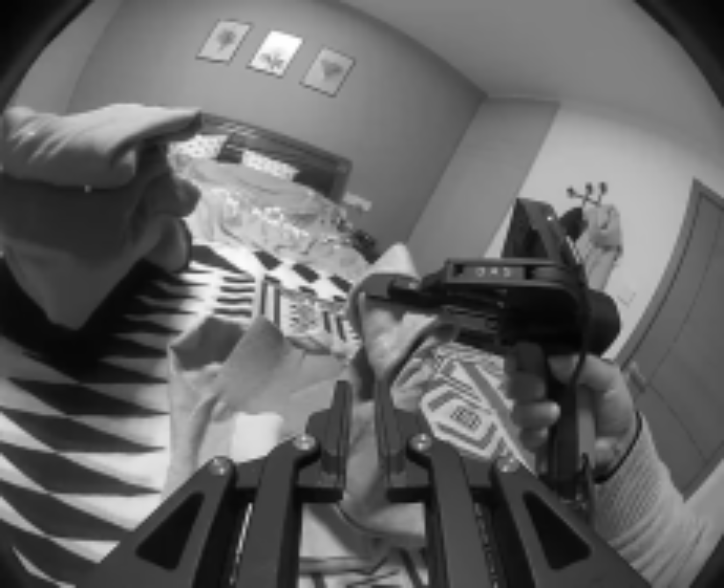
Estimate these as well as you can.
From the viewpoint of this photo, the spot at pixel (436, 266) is 7.4ft away.
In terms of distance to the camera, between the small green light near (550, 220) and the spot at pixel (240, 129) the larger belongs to the spot at pixel (240, 129).
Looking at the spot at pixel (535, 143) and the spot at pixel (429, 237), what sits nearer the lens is the spot at pixel (535, 143).
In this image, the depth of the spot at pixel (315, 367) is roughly 1.0ft.
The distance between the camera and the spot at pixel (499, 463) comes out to 0.2ft.
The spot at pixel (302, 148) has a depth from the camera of 5.9ft.
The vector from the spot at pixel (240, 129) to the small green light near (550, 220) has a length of 7.1ft.
